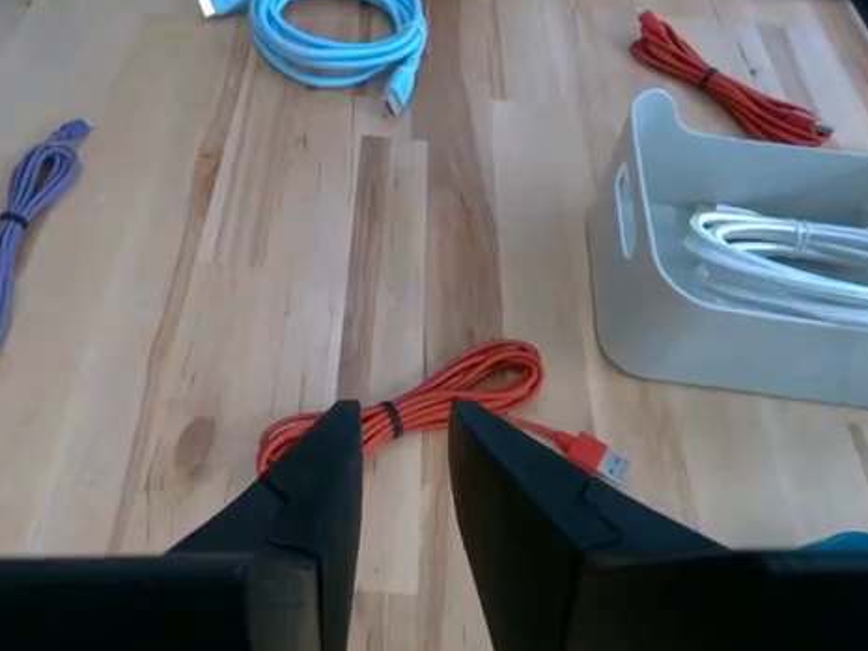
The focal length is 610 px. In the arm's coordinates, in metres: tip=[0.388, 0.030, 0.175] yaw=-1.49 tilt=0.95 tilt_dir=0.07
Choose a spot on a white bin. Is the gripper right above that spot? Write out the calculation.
White bin: pixel (676, 336)
Going straight down, the gripper lands at: (372, 597)
Error right in the picture ≈ 0.139 m
Error up in the picture ≈ 0.102 m
Picture right, in the arm's axes = (cos(yaw), sin(yaw)) = (cos(-1.49), sin(-1.49)) = (0.081, -0.997)
Picture up, in the arm's axes = (-sin(yaw), cos(yaw)) = (0.997, 0.081)
Move = error right × picture right + error up × picture up = 0.139 × (0.081, -0.997) + 0.102 × (0.997, 0.081) = (0.113, -0.130) m
Target = tip + move = (0.388, 0.030) + (0.113, -0.130) = (0.501, -0.100) m
Distance to move = √(0.113² + (-0.130)²) = 0.172 m
Lined up (within 0.02 m)? 0.172 ≥ 0.02, so no
